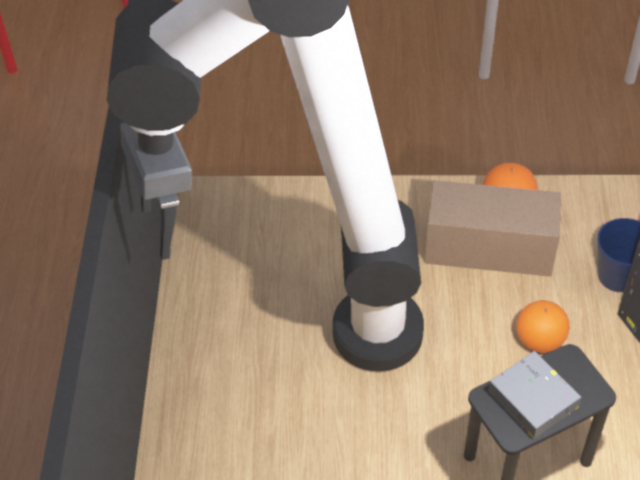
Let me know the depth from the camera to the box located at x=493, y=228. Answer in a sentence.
The distance from the camera to the box located at x=493, y=228 is 1.67m.
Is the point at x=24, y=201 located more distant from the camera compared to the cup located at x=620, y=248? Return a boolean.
True
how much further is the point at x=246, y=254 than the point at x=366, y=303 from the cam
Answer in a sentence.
With the point at x=366, y=303 set to zero depth, the point at x=246, y=254 sits at 0.25m.
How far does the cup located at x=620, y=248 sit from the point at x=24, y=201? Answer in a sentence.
Going straight from the point at x=24, y=201 to the cup located at x=620, y=248 covers 1.64m.
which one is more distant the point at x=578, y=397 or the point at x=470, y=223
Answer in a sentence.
In terms of distance to the camera, between the point at x=578, y=397 and the point at x=470, y=223 the larger belongs to the point at x=470, y=223.
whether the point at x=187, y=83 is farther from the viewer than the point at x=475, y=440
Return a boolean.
False
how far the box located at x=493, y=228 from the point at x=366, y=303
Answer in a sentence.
Taking depth into account, the box located at x=493, y=228 and the point at x=366, y=303 are 0.26m apart.
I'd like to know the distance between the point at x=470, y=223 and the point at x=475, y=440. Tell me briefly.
Straight-line distance, the point at x=470, y=223 to the point at x=475, y=440: 0.33m.
